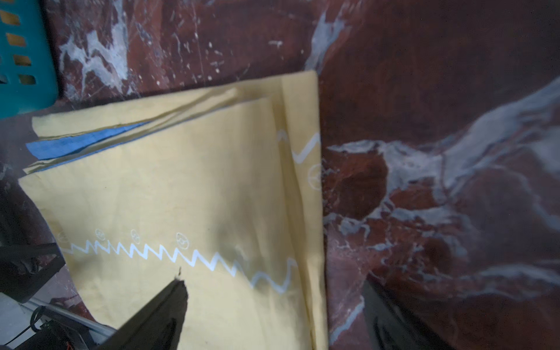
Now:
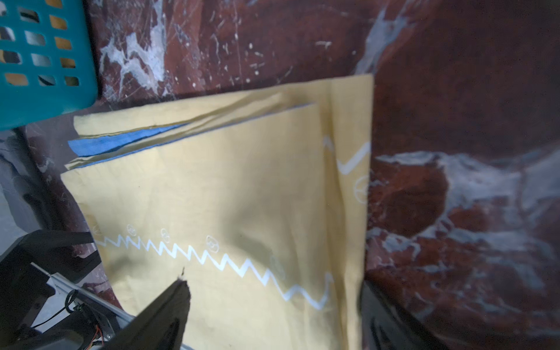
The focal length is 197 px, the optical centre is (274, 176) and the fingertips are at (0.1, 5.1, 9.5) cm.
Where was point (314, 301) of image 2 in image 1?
[278, 285]
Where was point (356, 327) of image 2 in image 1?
[321, 309]
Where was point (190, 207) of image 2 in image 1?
[159, 205]
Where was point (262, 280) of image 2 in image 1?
[231, 271]
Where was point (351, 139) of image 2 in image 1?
[302, 130]
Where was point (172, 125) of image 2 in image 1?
[137, 123]
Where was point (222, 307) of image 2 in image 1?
[196, 304]
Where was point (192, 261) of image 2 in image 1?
[163, 261]
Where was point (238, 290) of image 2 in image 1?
[210, 285]
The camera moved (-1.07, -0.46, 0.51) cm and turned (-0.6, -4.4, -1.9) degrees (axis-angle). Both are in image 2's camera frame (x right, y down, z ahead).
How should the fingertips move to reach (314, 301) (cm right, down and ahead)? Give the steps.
In image 1: (278, 285)
Lens distortion: small
Corrected for the turn = (278, 285) rotated by (0.6, 4.4, 1.9) degrees = (290, 283)
Disparity in x = 290 - 314 = -24 px
Pixels from centre = 290 - 274 = 16 px
Depth = (focal length * move right - pixels from centre * move ahead) / disparity = (197 * (-1.07) - 16 * 0.51) / (-24) = (-210.79 - 8.16) / (-24) = -218.95 / (-24) = 9.1 cm
Right of the camera: about 1.9 cm
Down from the camera: about 5.4 cm
Offset = (right, down, depth) - fingertips = (1.9, 5.4, 9.1) - (0.1, 5.1, 9.5) = (1.8, 0.3, -0.4) cm
Would the fingertips close on that exact spot? yes
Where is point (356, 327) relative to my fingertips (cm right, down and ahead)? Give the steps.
In image 1: (321, 309)
Lens distortion: small
Corrected for the turn = (321, 309) rotated by (0.6, 4.4, 1.9) degrees = (332, 310)
Disparity in x = 332 - 356 = -24 px
Pixels from centre = 332 - 274 = 58 px
Depth = (focal length * move right - pixels from centre * move ahead) / disparity = (197 * (-1.07) - 58 * 0.51) / (-24) = (-210.79 - 29.58) / (-24) = -240.37 / (-24) = 10.0 cm
Right of the camera: about 4.2 cm
Down from the camera: about 7.2 cm
Offset = (right, down, depth) - fingertips = (4.2, 7.2, 10.0) - (0.1, 5.1, 9.5) = (4.1, 2.1, 0.5) cm
Would the fingertips close on that exact spot? no
